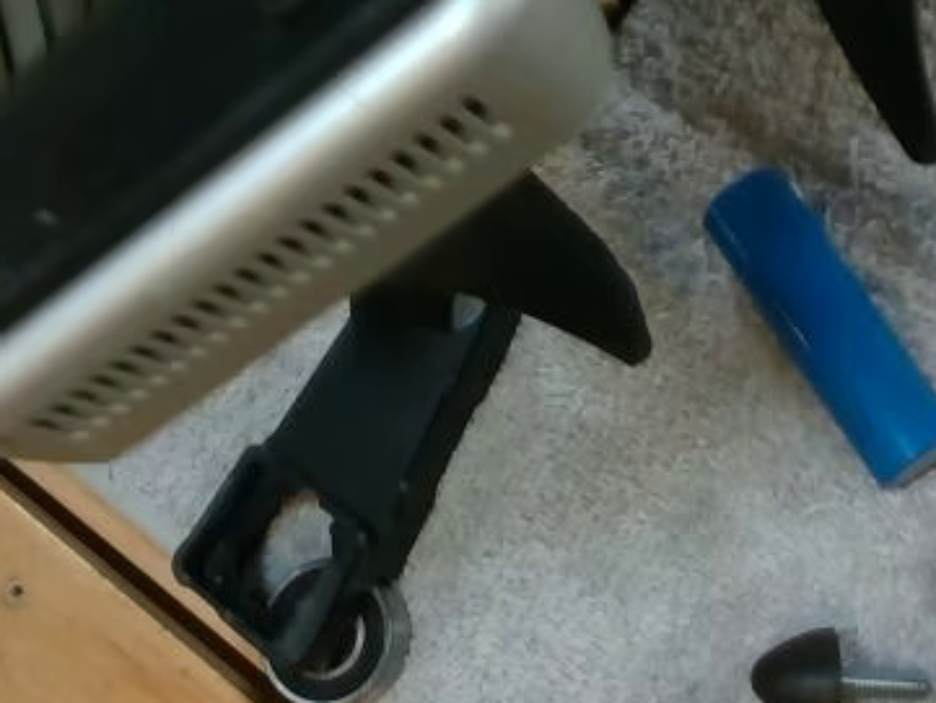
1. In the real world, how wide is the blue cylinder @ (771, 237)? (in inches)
0.7 in
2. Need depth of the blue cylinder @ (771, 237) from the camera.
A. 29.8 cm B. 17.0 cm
A
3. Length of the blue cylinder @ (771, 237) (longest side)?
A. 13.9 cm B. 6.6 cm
B
